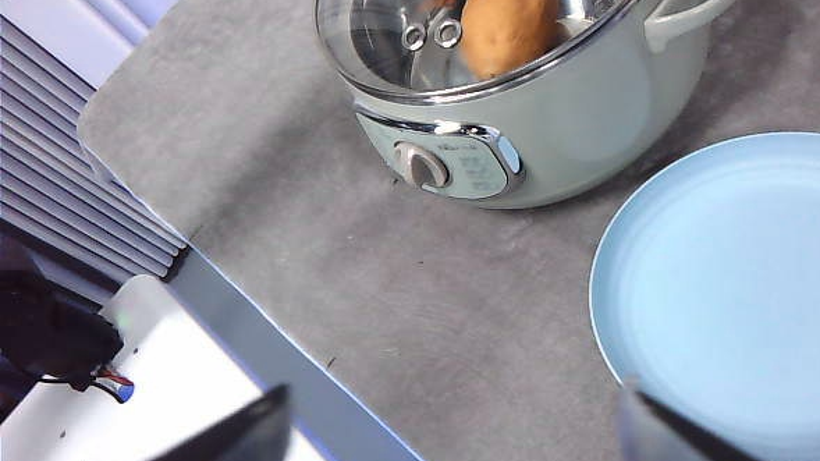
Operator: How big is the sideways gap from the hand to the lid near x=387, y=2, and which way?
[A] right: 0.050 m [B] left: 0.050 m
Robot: B
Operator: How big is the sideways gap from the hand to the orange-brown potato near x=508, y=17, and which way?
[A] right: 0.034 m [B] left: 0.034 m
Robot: A
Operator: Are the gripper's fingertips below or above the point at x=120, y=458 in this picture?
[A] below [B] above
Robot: B
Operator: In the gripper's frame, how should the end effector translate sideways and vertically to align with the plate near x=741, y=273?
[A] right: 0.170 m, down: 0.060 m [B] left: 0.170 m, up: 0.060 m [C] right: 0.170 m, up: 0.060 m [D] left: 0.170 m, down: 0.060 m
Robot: A
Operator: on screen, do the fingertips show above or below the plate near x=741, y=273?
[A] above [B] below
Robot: B
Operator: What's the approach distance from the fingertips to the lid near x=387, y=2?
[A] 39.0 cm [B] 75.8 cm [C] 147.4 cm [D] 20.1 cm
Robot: A
